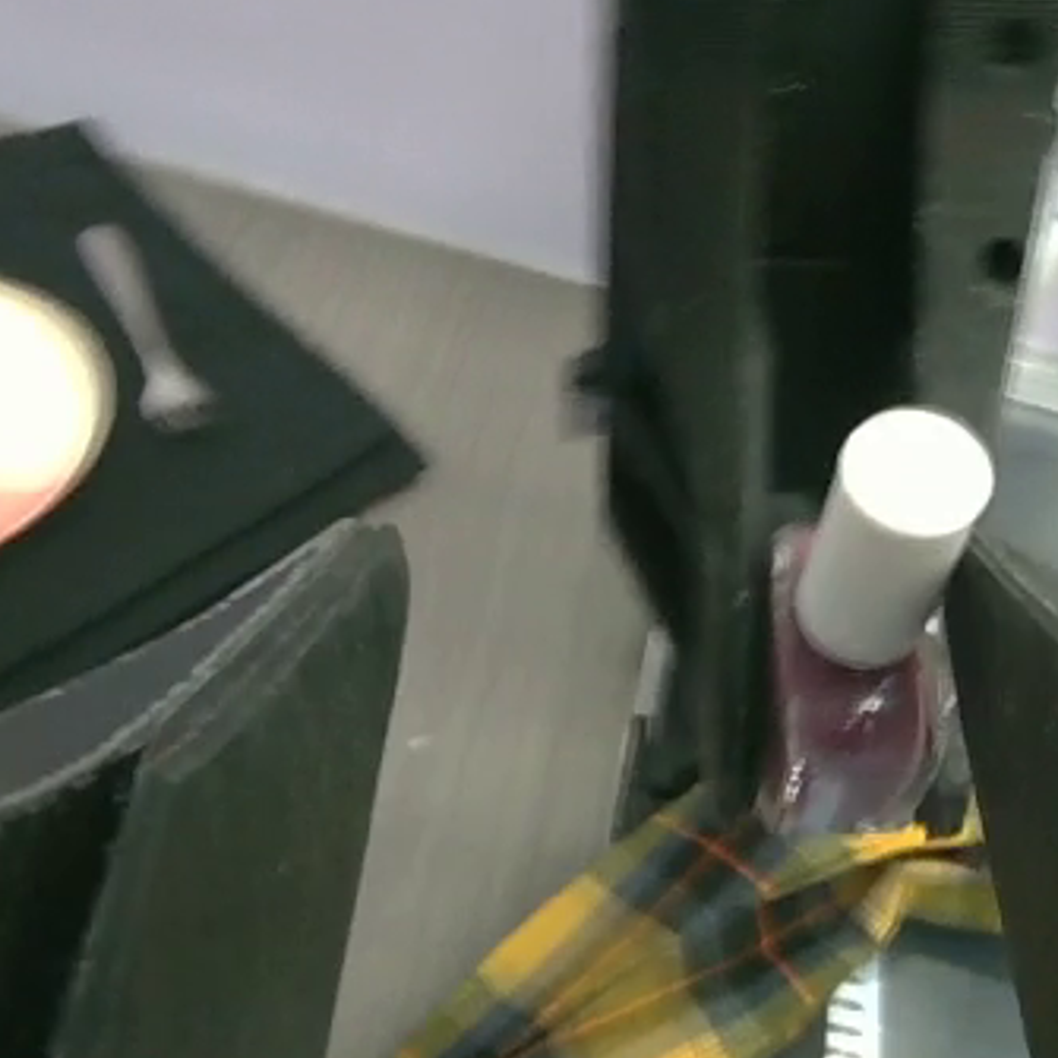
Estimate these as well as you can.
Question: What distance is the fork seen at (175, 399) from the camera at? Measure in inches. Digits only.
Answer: 26

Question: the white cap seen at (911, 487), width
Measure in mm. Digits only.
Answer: 15

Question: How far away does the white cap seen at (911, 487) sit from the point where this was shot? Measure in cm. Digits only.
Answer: 13

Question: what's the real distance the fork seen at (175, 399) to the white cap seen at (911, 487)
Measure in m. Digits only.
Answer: 0.61

